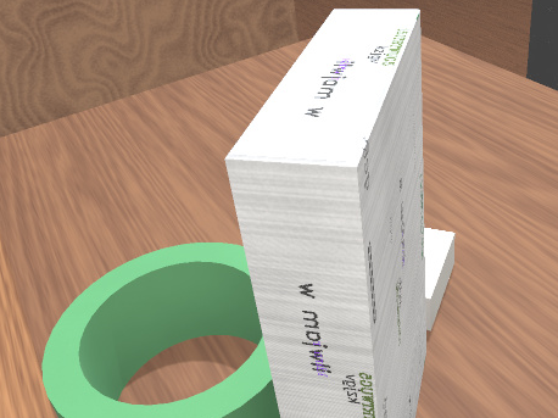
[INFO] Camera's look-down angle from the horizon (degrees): 36 deg
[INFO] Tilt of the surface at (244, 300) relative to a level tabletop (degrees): 90 deg
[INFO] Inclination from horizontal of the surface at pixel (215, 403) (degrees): 0 deg
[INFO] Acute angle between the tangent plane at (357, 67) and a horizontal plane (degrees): 0 deg
